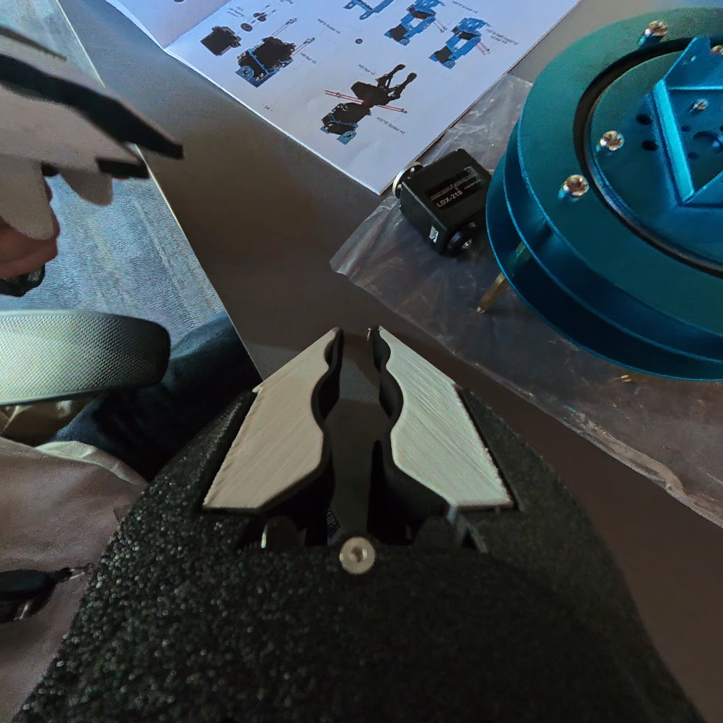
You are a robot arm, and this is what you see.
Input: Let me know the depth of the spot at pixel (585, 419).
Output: Estimated at 5.4 in.
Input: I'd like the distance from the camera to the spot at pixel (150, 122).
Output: 5.1 in, roughly.
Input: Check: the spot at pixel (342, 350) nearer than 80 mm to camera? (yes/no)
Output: No
